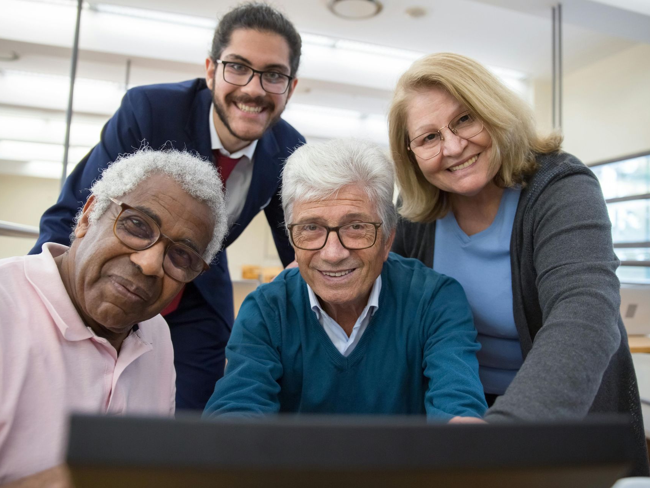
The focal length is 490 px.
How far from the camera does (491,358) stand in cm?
136

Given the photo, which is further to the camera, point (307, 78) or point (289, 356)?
point (307, 78)

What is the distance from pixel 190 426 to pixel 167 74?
7027 millimetres

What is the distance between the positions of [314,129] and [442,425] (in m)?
8.15

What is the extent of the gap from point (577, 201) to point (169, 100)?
4.36 feet

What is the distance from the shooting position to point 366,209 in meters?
1.21

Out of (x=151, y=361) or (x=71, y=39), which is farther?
(x=71, y=39)

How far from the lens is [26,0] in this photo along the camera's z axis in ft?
17.2

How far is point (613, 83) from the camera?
20.6ft

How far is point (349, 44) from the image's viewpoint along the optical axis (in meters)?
5.95

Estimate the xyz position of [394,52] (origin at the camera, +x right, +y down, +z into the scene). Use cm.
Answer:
(87, -237, 607)

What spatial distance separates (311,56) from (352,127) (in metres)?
2.43

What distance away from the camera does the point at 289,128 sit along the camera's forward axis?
2049 millimetres

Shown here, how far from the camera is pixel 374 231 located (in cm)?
122

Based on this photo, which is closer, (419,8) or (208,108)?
(208,108)

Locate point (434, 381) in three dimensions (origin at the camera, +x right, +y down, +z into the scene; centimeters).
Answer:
(25, 31, 110)

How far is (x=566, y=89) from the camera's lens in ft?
23.1

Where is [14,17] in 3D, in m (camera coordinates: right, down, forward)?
(-3.30, -2.41, 5.31)

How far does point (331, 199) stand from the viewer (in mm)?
1186

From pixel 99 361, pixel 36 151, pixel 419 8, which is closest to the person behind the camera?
pixel 99 361

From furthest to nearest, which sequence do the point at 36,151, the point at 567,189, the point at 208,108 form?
the point at 36,151 → the point at 208,108 → the point at 567,189

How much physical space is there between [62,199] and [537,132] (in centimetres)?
141

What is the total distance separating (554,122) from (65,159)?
184 inches
